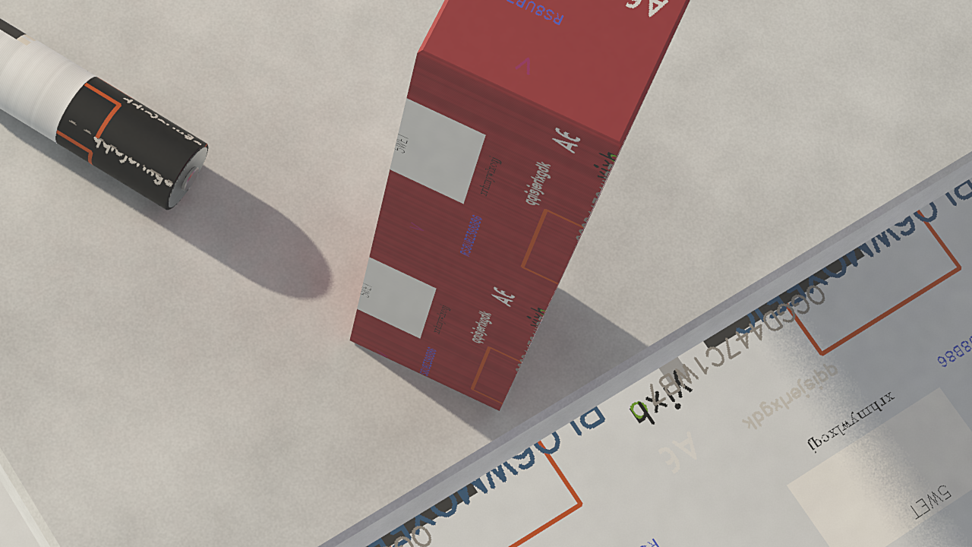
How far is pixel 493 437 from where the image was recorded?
0.614 meters

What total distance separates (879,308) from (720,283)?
0.798 meters

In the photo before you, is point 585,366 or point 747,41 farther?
point 747,41

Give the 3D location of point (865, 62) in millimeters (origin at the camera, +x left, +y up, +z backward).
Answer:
(-111, 61, -670)

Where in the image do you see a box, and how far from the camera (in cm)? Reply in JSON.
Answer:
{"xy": [500, 177], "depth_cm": 48.9}

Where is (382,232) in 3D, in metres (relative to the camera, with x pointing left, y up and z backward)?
(0.025, 0.010, -0.543)

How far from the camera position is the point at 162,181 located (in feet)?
1.996

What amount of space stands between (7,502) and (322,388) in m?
0.733

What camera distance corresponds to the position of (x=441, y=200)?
51.2 centimetres

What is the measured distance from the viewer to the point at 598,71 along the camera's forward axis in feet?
1.504

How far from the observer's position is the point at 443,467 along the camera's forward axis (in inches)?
24.00

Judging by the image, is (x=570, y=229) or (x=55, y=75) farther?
(x=55, y=75)

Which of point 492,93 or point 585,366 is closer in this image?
point 492,93

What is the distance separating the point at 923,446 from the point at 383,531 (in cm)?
81.9

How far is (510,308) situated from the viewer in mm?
550

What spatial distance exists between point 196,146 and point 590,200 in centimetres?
16.6

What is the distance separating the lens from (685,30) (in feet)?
2.184

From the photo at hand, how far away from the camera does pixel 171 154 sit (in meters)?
0.608
